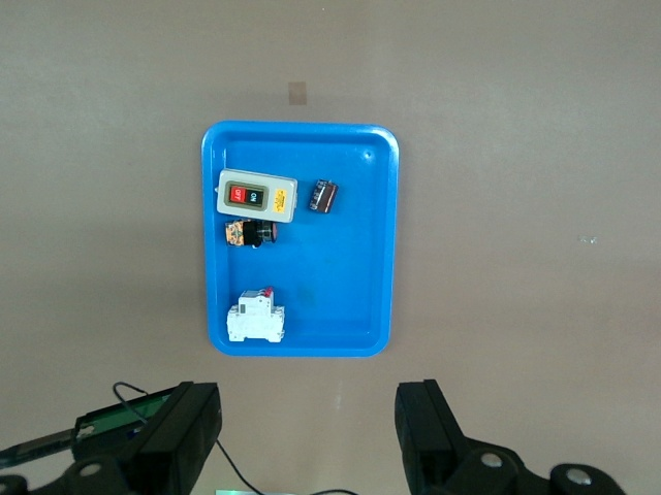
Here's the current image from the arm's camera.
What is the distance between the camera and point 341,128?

530 millimeters.

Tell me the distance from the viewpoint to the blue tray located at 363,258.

594 millimeters.

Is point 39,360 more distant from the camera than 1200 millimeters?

No.

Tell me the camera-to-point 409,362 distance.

630 millimeters.

